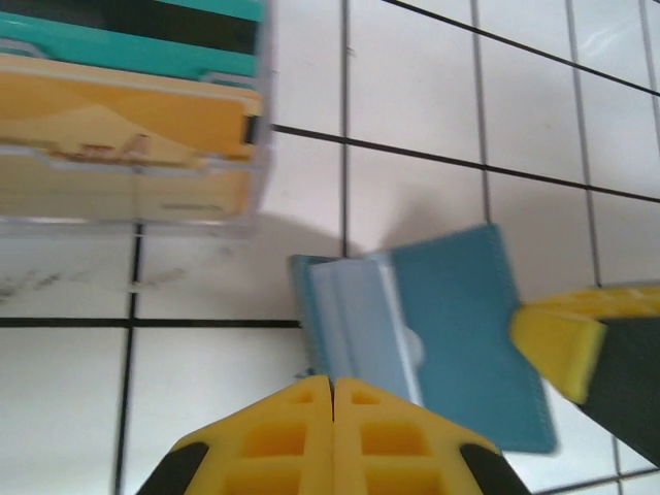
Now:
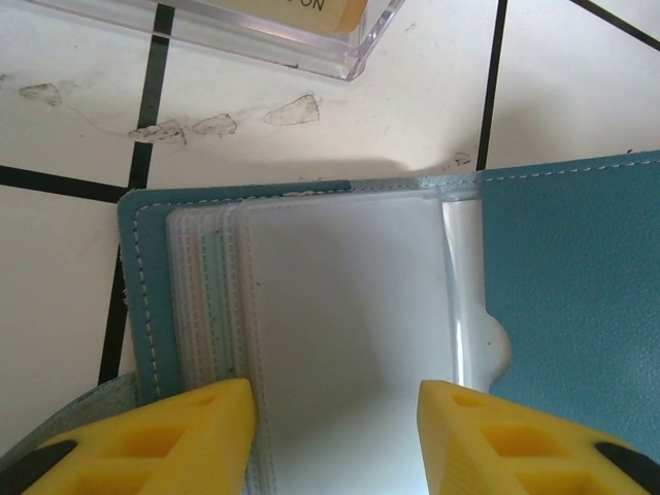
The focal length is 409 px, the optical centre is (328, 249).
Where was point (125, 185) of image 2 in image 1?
[127, 316]
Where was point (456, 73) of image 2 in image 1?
[319, 215]
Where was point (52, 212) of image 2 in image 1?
[88, 337]
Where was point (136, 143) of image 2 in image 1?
[130, 293]
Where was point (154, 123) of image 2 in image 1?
[138, 281]
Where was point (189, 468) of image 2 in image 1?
on the gripper
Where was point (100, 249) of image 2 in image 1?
[114, 353]
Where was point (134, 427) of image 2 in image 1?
on the gripper
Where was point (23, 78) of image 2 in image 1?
[71, 271]
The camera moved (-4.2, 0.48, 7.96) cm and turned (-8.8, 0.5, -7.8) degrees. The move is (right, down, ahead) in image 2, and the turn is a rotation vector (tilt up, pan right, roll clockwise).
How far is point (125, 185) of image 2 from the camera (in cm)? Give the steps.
In image 1: (127, 316)
Lens distortion: small
Corrected for the turn = (127, 316) rotated by (8.8, -0.5, 7.8) degrees = (121, 225)
Shift in y = 225 - 185 = 40 px
Pixels from centre = 225 - 249 = -24 px
Depth = (focal length · move down - pixels from centre · move ahead) / shift = (409 · 0.48 - (-24) · 7.96) / 40 = (196.32 - (-191.04)) / 40 = 387.36 / 40 = 9.7 cm
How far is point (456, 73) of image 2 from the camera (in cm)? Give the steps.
In image 1: (319, 215)
Lens distortion: small
Corrected for the turn = (319, 215) rotated by (8.8, -0.5, 7.8) degrees = (324, 149)
Shift in x = 324 - 456 = -132 px
Pixels from centre = 324 - 328 = -4 px
Depth = (focal length · move right - pixels from centre · move ahead) / shift = (409 · (-4.2) - (-4) · 7.96) / (-132) = (-1717.8 - (-31.84)) / (-132) = -1685.96 / (-132) = 12.8 cm
